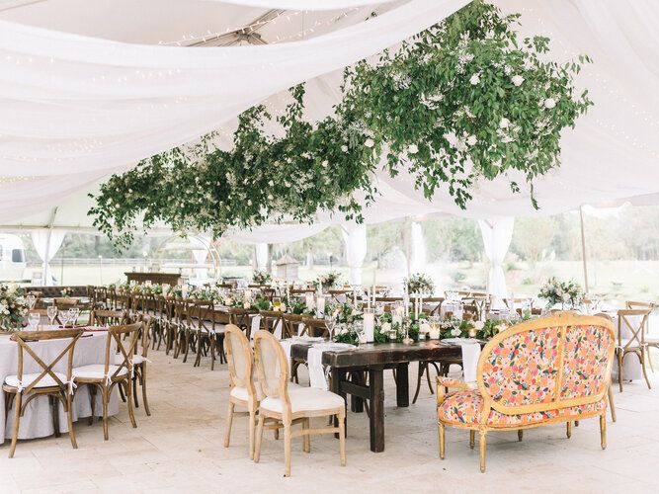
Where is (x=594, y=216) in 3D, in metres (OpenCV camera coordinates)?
(5.49, -0.62, 13.96)

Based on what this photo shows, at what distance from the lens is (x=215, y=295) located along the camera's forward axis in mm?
10721

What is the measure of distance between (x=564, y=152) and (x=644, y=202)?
271cm

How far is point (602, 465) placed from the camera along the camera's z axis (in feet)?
15.8

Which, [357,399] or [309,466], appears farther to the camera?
[357,399]

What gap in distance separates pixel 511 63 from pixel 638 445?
3.18 metres

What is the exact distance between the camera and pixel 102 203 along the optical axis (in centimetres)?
993

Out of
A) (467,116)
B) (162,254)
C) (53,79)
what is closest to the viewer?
(53,79)

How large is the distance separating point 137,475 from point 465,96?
11.3 feet

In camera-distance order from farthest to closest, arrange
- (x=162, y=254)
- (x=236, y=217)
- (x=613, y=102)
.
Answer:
(x=162, y=254) → (x=236, y=217) → (x=613, y=102)

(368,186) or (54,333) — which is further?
(368,186)

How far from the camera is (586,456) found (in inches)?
198

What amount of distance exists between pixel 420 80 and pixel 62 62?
7.98 ft

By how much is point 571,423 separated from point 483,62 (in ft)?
10.7

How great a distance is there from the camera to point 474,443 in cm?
543

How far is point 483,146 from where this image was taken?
4696 mm

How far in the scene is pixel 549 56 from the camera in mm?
5429

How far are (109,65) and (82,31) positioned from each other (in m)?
2.55

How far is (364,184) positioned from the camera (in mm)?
6840

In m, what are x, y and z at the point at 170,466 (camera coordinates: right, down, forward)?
(-1.14, 1.58, 4.88)

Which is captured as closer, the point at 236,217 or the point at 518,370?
the point at 518,370

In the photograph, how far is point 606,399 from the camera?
5.17 metres

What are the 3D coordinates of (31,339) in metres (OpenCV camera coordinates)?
(-2.29, 0.71, 5.22)
